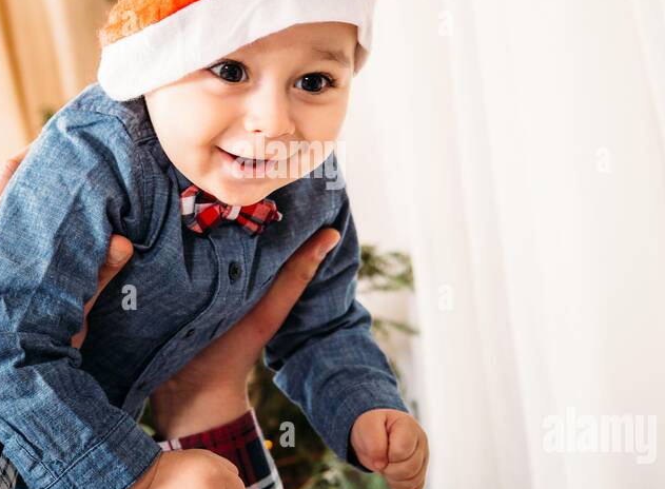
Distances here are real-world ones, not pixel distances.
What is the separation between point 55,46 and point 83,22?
60 mm

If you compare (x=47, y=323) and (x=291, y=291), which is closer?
(x=47, y=323)

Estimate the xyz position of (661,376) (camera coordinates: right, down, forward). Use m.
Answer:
(0.33, 0.13, 1.11)

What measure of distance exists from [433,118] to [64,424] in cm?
79

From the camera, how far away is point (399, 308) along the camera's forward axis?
1678 mm

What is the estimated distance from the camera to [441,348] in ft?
4.59

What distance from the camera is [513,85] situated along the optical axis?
123cm

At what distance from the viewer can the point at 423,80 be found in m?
1.40

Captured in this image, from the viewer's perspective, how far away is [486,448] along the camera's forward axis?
4.55 feet

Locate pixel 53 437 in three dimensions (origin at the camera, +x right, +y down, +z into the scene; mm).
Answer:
(-180, 124, 699)

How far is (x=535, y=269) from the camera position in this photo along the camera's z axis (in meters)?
1.25

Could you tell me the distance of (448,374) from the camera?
4.57 ft

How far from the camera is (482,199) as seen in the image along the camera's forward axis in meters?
1.34

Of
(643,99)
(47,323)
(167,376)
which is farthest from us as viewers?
(643,99)

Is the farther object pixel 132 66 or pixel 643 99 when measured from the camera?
pixel 643 99

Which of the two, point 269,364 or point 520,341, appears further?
point 520,341

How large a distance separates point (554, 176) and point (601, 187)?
2.3 inches

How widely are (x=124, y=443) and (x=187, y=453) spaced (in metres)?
0.05

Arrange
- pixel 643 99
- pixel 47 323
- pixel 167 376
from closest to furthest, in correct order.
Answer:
pixel 47 323, pixel 167 376, pixel 643 99

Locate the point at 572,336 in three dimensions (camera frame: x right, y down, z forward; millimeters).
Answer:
(254, 97, 1170)

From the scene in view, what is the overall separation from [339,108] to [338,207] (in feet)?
0.37

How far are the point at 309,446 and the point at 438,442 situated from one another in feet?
0.94

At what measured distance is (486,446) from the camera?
139 centimetres
